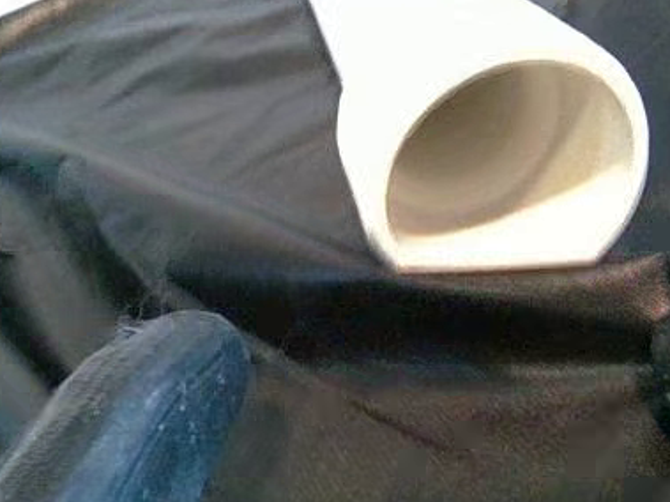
Need to know how much deeper the surface at <168, 94> is than the surface at <190, 336>. [m]
=> Close to 0.199 m.
Need to know how much deeper the surface at <115, 11> is than the surface at <538, 400>. [m]
=> Close to 0.305 m.
